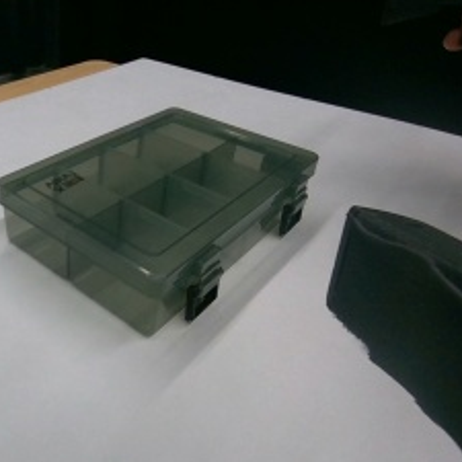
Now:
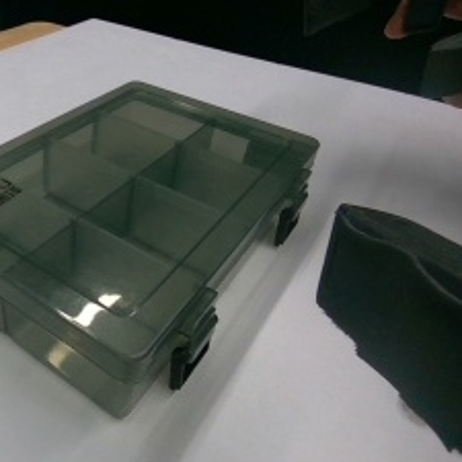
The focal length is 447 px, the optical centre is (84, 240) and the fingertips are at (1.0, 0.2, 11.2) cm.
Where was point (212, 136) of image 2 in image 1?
[235, 151]
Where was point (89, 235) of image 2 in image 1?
[131, 209]
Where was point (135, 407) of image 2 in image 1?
[159, 329]
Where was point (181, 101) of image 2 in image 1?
[210, 123]
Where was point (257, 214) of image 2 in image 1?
[258, 202]
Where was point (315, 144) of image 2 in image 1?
[314, 157]
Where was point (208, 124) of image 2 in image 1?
[230, 141]
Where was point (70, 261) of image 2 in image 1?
[117, 225]
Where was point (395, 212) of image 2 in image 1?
[406, 214]
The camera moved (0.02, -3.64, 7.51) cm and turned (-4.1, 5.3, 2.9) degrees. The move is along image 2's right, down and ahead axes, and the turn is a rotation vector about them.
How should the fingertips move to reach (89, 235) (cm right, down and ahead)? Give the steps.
Same point in image 1: (131, 209)
Lens distortion: small
Without the rotation = (131, 209) rotated by (4.1, -5.3, -2.9) degrees = (87, 176)
Disparity in y = 176 - 235 = -59 px
Pixels from centre = 176 - 240 = -64 px
Depth = (focal length · move down - pixels from centre · move ahead) / disparity = (447 · (-3.64) - (-64) · 7.51) / (-59) = (-1627.08 - (-480.64)) / (-59) = -1146.44 / (-59) = 19.4 cm
Right of the camera = (x - centre x) · depth / focal length = (89 - 84) · 19.4 / 447 = 0.2 cm
Down from the camera = (y - centre y) · depth / focal length = (235 - 240) · 19.4 / 447 = -0.2 cm
Offset = (right, down, depth) - fingertips = (0.2, -0.2, 19.4) - (1.0, 0.2, 11.2) = (-0.8, -0.4, 8.2) cm
Is that point where the fingertips would close? no
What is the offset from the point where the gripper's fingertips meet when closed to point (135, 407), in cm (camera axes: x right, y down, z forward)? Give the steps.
Same point in image 1: (159, 329)
Lens distortion: small
Without the rotation = (159, 329) rotated by (4.1, -5.3, -2.9) degrees = (120, 293)
Disparity in y = 293 - 407 = -114 px
Pixels from centre = 293 - 240 = 53 px
Depth = (focal length · move down - pixels from centre · move ahead) / disparity = (447 · (-3.64) - 53 · 7.51) / (-114) = (-1627.08 - 398.03) / (-114) = -2025.11 / (-114) = 17.8 cm
Right of the camera = (x - centre x) · depth / focal length = (135 - 84) · 17.8 / 447 = 2.0 cm
Down from the camera = (y - centre y) · depth / focal length = (407 - 240) · 17.8 / 447 = 6.7 cm
Offset = (right, down, depth) - fingertips = (2.0, 6.7, 17.8) - (1.0, 0.2, 11.2) = (1.0, 6.5, 6.6) cm
Is that point where the fingertips would close? no
